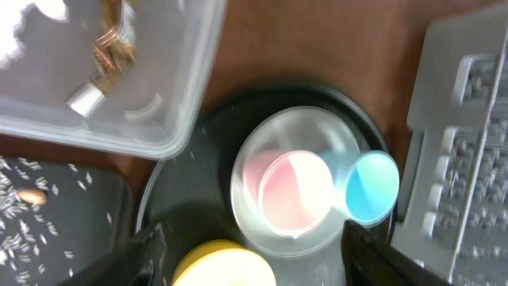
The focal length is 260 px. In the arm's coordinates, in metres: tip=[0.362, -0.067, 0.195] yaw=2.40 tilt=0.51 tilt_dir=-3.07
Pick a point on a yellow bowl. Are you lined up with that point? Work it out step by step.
Yellow bowl: at (219, 264)
Where the gripper would land: (186, 157)
Offset right in the image ≈ 0.026 m
Offset up in the image ≈ -0.105 m
Image right, in the arm's axes = (cos(yaw), sin(yaw)) = (cos(2.40), sin(2.40)) = (-0.737, 0.675)
Image up, in the arm's axes = (-sin(yaw), cos(yaw)) = (-0.675, -0.737)
Move = offset right * image right + offset up * image up = 0.026 * (-0.737, 0.675) + (-0.105) * (-0.675, -0.737) = (0.052, 0.095) m
Target = tip + move = (0.362, -0.067) + (0.052, 0.095) = (0.414, 0.028) m
Distance to move = sqrt(0.052^2 + 0.095^2) = 0.108 m
Lined up (within 0.02 m)? 0.108 >= 0.02, so no
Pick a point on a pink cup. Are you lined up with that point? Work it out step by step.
Pink cup: at (288, 182)
Where the gripper would land: (186, 157)
Offset right in the image ≈ 0.081 m
Offset up in the image ≈ -0.015 m
Image right, in the arm's axes = (cos(yaw), sin(yaw)) = (cos(2.40), sin(2.40)) = (-0.737, 0.675)
Image up, in the arm's axes = (-sin(yaw), cos(yaw)) = (-0.675, -0.737)
Move = offset right * image right + offset up * image up = 0.081 * (-0.737, 0.675) + (-0.015) * (-0.675, -0.737) = (-0.050, 0.066) m
Target = tip + move = (0.362, -0.067) + (-0.050, 0.066) = (0.312, -0.001) m
Distance to move = sqrt((-0.050)^2 + 0.066^2) = 0.083 m
Lined up (within 0.02 m)? 0.083 >= 0.02, so no
